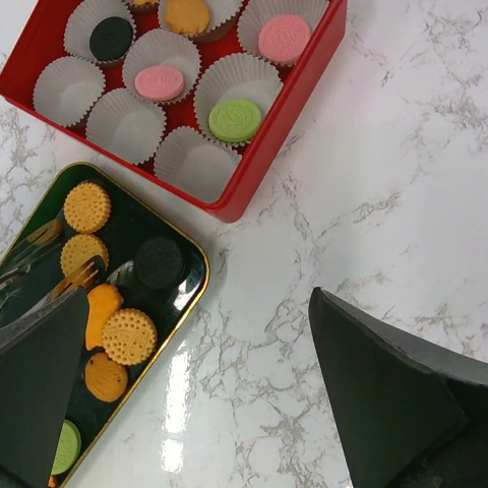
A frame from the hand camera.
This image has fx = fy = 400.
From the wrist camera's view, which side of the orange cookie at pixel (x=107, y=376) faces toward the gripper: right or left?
right
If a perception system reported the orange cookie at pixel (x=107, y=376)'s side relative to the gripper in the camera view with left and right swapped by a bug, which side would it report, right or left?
right
